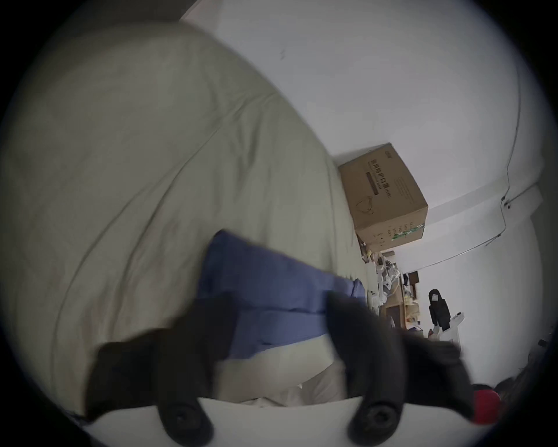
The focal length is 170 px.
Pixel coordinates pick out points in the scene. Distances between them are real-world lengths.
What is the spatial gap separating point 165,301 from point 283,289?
0.529 feet

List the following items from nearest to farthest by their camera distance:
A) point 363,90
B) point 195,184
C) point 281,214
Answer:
point 195,184, point 281,214, point 363,90

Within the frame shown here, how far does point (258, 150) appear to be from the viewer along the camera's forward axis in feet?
1.101

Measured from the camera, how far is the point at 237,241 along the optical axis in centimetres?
20.6

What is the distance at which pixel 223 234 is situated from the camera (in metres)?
0.197

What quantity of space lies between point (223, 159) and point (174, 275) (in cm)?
18.9

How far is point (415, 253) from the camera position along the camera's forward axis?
2.328 m

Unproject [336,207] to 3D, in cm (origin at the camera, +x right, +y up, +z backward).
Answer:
(25.7, 7.4, -71.4)

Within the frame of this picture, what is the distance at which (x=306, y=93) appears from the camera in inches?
30.11

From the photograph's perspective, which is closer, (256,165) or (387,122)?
(256,165)

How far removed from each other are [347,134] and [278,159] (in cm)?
90.8

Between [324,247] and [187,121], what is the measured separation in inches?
17.11

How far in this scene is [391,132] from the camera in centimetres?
92.6

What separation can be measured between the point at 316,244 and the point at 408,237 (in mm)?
1096

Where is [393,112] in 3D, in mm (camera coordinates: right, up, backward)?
(786, 768, -779)

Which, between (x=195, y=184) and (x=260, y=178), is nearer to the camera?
(x=195, y=184)

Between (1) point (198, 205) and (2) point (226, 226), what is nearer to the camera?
(1) point (198, 205)

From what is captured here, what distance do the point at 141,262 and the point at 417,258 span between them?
3.486 m

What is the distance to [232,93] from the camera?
0.336 meters

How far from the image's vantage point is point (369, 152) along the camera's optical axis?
3.655ft

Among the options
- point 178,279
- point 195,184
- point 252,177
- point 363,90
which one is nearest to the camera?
point 178,279

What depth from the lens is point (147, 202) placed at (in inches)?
5.22

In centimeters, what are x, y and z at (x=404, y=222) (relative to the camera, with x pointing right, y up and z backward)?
(78.8, 1.0, -85.0)
